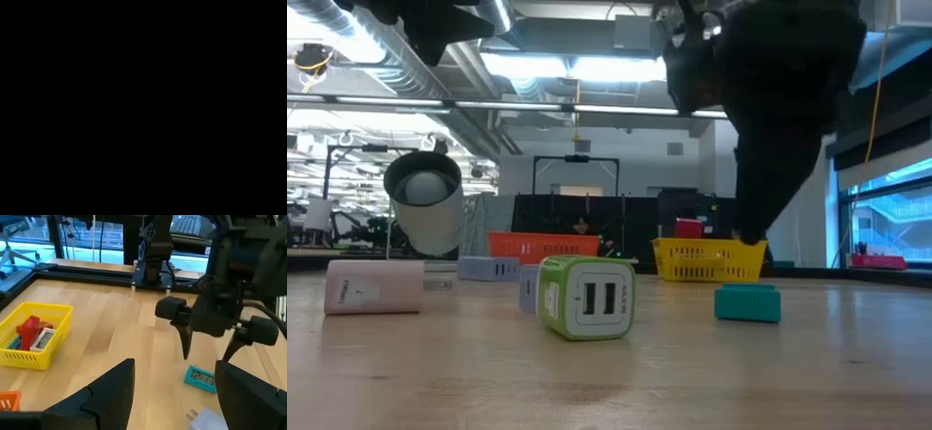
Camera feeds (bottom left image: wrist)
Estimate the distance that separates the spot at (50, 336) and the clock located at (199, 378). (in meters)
0.302
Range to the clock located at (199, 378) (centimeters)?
40.7
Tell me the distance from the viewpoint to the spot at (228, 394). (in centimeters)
8.8
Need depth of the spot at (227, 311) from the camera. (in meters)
0.284
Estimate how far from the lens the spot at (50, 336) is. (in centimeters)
45.1
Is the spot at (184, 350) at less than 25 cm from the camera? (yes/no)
no
